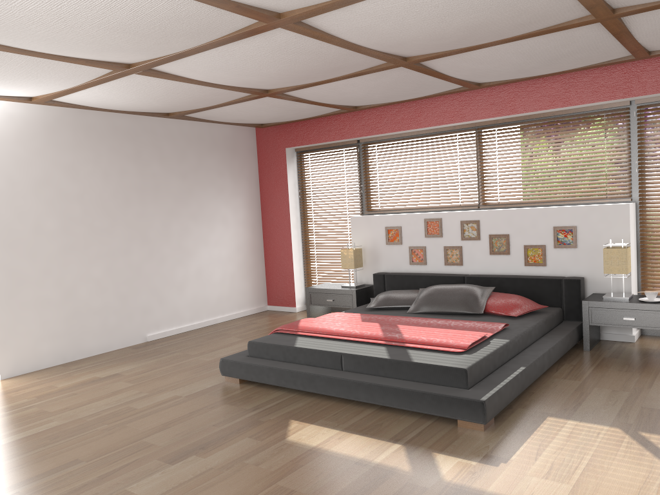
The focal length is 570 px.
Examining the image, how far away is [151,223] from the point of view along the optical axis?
20.4ft

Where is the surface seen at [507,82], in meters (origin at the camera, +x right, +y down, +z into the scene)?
(1.63, -1.51, 5.24)

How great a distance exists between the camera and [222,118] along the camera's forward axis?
619 cm

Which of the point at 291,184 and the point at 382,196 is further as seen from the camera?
the point at 291,184

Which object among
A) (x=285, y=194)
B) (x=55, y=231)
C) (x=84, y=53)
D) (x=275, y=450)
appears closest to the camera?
(x=275, y=450)

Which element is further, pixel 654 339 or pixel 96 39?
pixel 654 339

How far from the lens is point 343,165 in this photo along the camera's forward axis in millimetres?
6924

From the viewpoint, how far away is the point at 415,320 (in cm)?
476

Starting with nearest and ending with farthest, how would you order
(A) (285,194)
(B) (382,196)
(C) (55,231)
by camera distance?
(C) (55,231), (B) (382,196), (A) (285,194)

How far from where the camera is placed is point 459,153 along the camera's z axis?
6.10m

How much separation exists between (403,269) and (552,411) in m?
2.92

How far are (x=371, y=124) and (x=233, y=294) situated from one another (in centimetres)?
270

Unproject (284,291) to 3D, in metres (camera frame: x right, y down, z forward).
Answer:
(-0.59, 0.58, 7.47)

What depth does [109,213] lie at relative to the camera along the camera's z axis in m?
5.82

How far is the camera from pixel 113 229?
5.84 meters

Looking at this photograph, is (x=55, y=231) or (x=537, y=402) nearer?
(x=537, y=402)

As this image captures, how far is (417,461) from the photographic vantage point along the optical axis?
293 cm

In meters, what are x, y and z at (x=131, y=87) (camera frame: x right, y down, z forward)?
(-1.56, -1.25, 4.48)

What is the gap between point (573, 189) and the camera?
538 cm

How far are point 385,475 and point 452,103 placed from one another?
162 inches

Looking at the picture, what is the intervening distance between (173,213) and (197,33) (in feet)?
11.3

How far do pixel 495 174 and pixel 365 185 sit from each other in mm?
1610

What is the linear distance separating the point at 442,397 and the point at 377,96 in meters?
2.98
